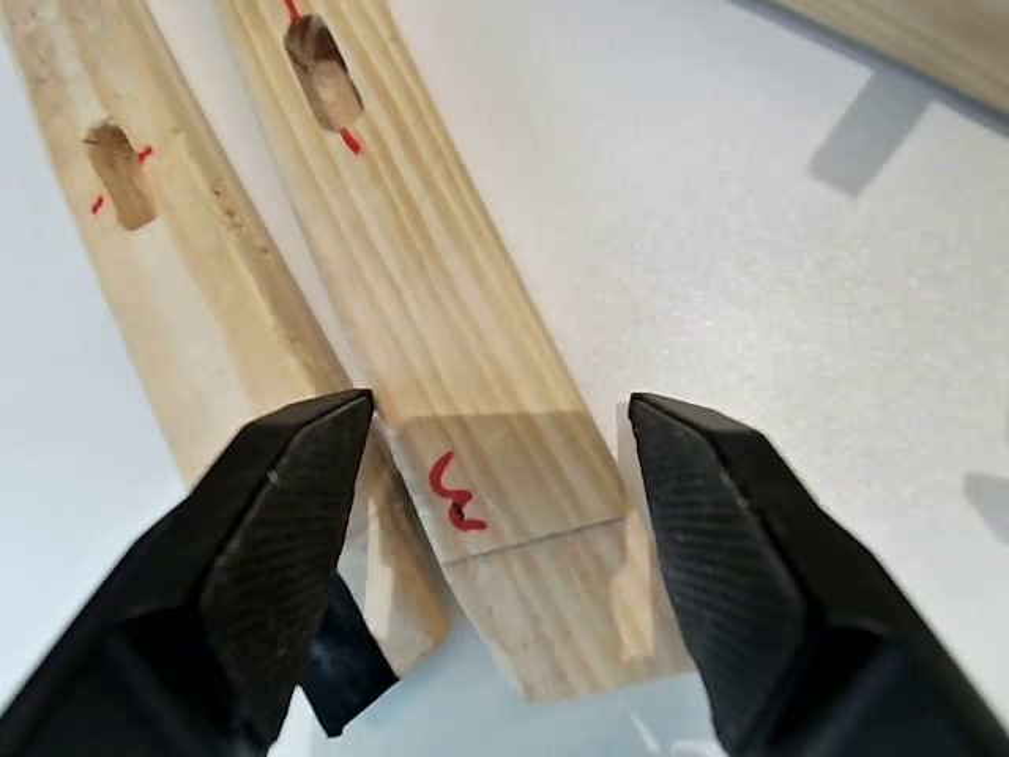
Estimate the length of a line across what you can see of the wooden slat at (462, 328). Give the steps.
Real size ≈ 4.0 cm
Opposite edges: (358, 379), (527, 298)
Size in pixels = √((527 - 358)² + (379 - 298)²) = 187 px
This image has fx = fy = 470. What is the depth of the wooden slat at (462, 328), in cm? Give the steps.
Distance = focal length × real size / size in pixels = 470 × 4.0 / 187 = 10.1 cm
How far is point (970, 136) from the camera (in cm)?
8.8
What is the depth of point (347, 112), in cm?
10.8
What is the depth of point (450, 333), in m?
0.099
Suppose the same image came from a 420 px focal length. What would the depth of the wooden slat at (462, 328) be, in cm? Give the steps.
Distance = focal length × real size / size in pixels = 420 × 4.0 / 187 = 9.0 cm
